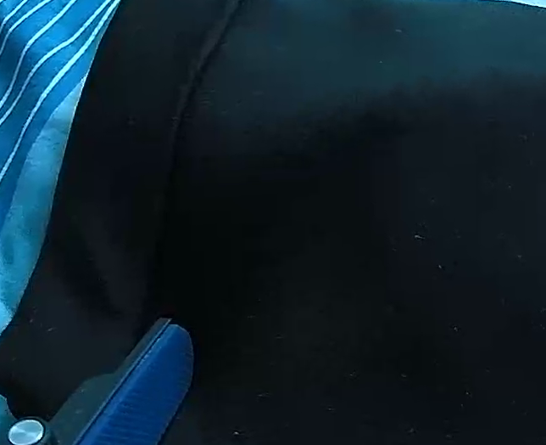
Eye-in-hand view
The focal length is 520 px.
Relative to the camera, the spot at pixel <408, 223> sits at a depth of 12.1cm.
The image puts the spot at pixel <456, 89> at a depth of 13.5cm.
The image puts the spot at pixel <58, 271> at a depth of 13.2cm.
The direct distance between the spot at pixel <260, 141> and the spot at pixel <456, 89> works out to 5.6cm.
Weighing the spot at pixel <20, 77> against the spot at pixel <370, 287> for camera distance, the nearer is the spot at pixel <370, 287>.
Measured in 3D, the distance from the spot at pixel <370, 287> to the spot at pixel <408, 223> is 1.8cm.
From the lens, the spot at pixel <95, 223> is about 13.4cm away.
